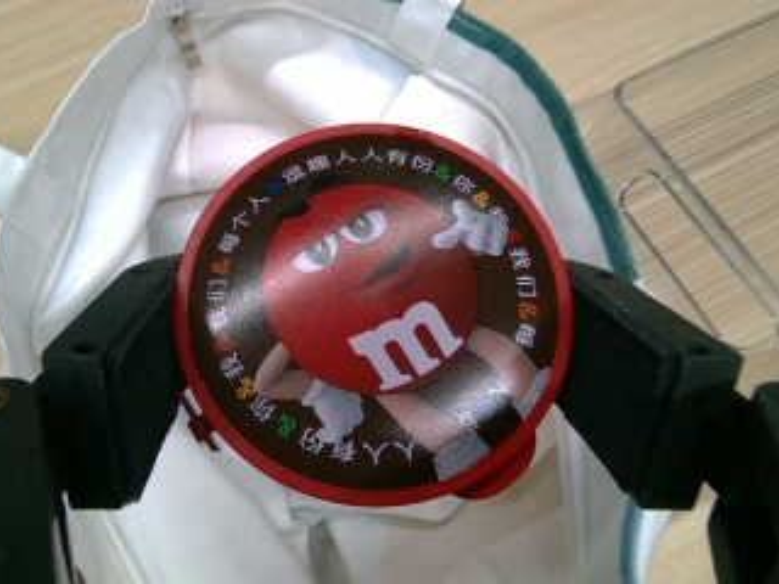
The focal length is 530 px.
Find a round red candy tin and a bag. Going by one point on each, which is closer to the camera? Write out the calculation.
Round red candy tin: pixel (376, 298), depth ≈ 8.5 cm
Bag: pixel (230, 76), depth ≈ 29.0 cm
Comparison: 8.5 < 29.0
Closer: round red candy tin
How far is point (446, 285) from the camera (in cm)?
8.7
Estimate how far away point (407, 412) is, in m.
0.081
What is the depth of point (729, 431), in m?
0.069
